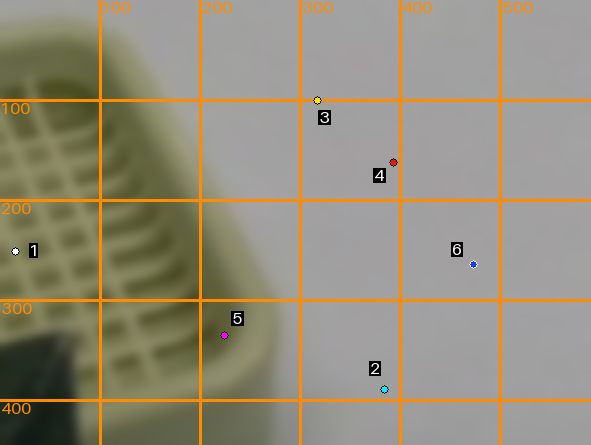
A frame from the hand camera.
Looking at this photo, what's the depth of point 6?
about 0.249 m
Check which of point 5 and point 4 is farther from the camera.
point 4
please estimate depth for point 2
about 0.218 m
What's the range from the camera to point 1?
about 0.213 m
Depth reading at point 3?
about 0.290 m
